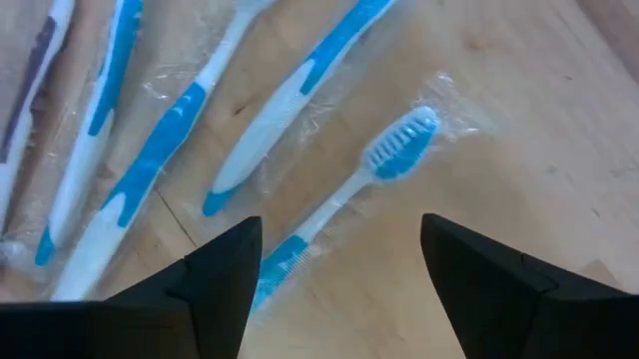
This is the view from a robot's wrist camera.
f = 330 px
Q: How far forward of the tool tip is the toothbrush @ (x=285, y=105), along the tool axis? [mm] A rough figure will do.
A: I'd say 23 millimetres.
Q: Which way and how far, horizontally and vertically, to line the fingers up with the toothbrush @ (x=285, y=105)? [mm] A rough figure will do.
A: Roughly 23 millimetres left and 39 millimetres up.
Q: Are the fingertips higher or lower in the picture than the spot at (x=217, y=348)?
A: The fingertips are higher in the picture.
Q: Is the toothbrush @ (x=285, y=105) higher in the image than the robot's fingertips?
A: Yes.
